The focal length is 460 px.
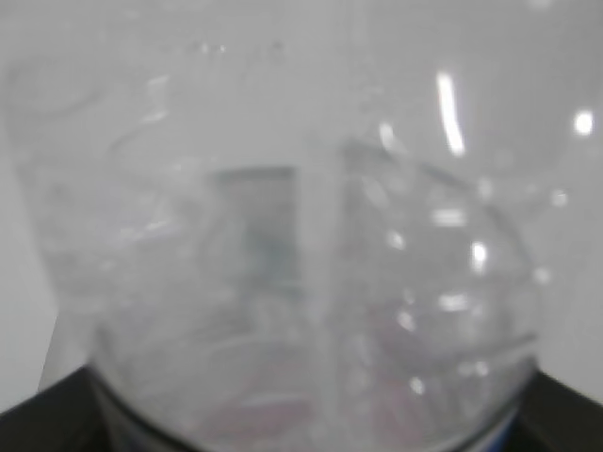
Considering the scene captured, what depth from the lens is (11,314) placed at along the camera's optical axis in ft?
1.255

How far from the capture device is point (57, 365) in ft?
1.236

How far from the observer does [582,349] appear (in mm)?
280

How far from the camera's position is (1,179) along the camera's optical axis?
15.17 inches

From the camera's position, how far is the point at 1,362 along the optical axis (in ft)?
1.218

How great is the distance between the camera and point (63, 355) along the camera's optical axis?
1.246 feet

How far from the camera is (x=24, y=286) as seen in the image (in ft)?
1.270

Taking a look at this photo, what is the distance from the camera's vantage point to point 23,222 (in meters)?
0.397

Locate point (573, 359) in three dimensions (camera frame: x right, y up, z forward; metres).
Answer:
(0.161, -0.090, 0.278)

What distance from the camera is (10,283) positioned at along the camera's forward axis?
388 mm
